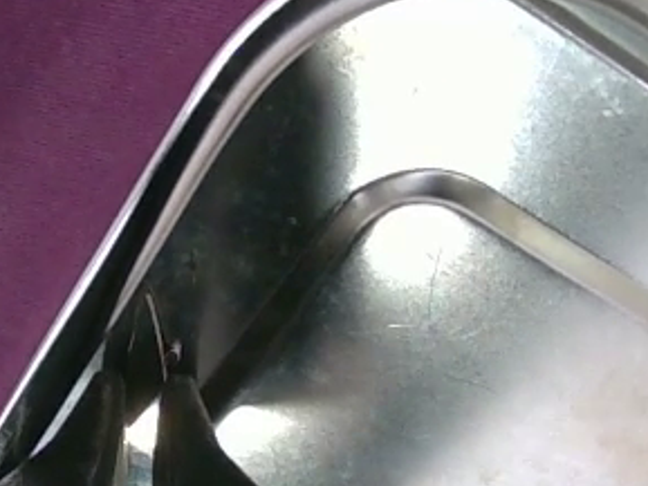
What's the z-distance of the spot at x=350, y=34 from the camera in centimeters?
12.3
Depth check: which is nearer the camera, the spot at x=348, y=384 or the spot at x=236, y=1?
spot at x=236, y=1
How far from the camera would you say the spot at x=214, y=234 is in centimeters?
13.5
Guess how far the spot at x=28, y=283 is from the lens. Use centimeters.
13.5
Let me know whether the spot at x=330, y=126 is farther from the camera than 5cm.
yes
Would you say the spot at x=534, y=169 sits under 8cm away from the camera?
no
